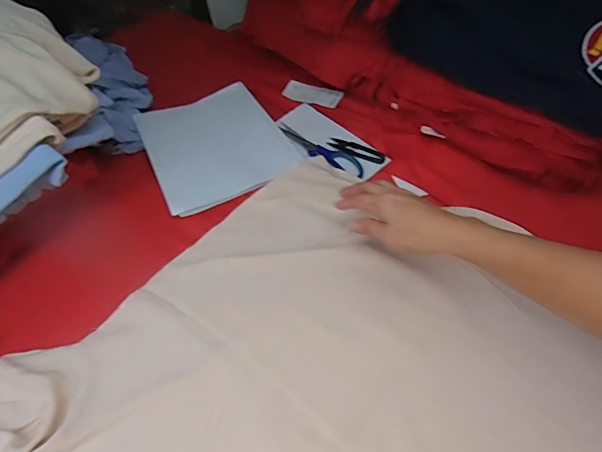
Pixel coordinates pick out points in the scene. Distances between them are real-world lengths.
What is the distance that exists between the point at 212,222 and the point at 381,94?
367mm

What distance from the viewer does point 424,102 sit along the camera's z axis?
656 millimetres

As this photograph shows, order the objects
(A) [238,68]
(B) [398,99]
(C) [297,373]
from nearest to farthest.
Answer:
1. (C) [297,373]
2. (B) [398,99]
3. (A) [238,68]

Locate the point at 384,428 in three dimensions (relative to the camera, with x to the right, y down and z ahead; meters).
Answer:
(0.084, 0.202, 0.407)

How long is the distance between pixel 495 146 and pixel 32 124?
1.916 ft

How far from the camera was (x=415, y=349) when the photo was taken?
45.6 cm

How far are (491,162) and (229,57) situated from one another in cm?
57.2

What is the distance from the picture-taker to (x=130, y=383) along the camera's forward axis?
1.452 feet

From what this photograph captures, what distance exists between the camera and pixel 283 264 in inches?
20.36

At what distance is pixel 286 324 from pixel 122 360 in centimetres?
18.7

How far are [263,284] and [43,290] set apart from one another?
28.2 cm

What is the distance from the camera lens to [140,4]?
123.6 cm

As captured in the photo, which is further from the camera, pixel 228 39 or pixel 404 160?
pixel 228 39

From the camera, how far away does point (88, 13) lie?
47.92 inches

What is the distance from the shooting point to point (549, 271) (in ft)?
1.215

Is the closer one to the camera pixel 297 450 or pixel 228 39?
pixel 297 450

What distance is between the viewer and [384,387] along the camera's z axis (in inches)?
17.01

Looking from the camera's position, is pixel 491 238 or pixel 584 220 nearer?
pixel 491 238

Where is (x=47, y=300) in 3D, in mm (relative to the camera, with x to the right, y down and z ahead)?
(-318, 94, 513)

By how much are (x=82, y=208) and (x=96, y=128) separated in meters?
0.115

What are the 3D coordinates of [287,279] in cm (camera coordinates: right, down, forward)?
(-1.6, 6.6, 50.5)

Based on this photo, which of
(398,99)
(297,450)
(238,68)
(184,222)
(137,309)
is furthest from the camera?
(238,68)

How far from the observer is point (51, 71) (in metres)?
0.467
